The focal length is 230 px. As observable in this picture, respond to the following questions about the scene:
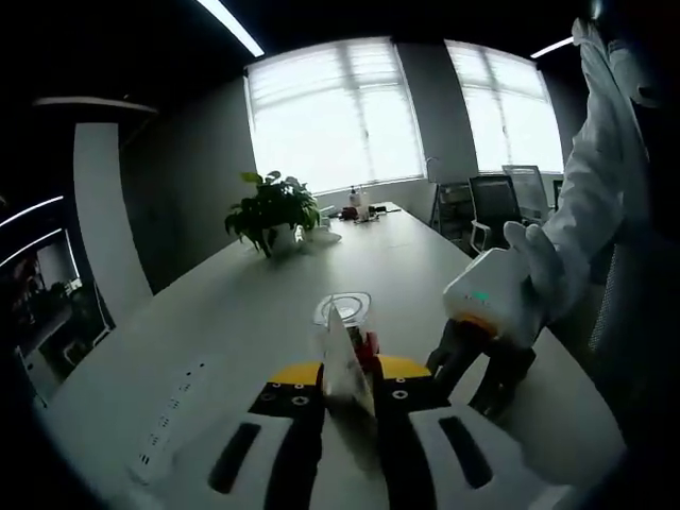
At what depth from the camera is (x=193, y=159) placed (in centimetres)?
208.0

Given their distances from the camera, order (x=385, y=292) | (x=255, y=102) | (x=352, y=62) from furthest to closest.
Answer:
1. (x=255, y=102)
2. (x=352, y=62)
3. (x=385, y=292)

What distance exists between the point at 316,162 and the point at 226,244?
4.606 feet

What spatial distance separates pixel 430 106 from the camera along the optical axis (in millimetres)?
1881

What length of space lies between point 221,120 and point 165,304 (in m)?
2.334

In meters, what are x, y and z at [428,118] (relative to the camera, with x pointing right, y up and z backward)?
(0.884, 1.440, -1.931)

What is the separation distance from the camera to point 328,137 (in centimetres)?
211.4

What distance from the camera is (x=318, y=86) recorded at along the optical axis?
75.36 inches

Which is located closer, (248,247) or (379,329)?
(379,329)

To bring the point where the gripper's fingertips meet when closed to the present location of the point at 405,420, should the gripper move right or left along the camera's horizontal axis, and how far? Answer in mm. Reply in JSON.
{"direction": "right", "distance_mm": 23}

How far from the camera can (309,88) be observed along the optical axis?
1.922 m

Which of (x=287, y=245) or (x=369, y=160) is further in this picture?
(x=369, y=160)

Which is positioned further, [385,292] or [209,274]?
[209,274]

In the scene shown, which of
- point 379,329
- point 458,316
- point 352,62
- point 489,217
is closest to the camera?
point 458,316

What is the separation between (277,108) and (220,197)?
1187 millimetres

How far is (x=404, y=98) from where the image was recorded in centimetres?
193.0

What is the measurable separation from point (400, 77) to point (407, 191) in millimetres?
1351

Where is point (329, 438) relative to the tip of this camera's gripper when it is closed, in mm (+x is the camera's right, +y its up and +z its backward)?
(-14, -149, -59)

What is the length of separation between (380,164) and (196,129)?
2.283 m

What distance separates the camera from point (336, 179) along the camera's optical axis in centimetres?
226.6

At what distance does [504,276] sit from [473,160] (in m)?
2.572

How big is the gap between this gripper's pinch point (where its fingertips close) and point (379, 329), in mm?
250

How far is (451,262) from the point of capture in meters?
0.532

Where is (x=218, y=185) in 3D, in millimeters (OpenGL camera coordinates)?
(-1448, 795, -2185)

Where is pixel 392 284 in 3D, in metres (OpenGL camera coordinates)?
(0.107, -0.066, -0.496)

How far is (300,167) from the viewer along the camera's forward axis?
2.227 metres

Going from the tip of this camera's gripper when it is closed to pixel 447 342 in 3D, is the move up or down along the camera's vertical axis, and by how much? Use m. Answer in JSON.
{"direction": "down", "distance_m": 0.024}
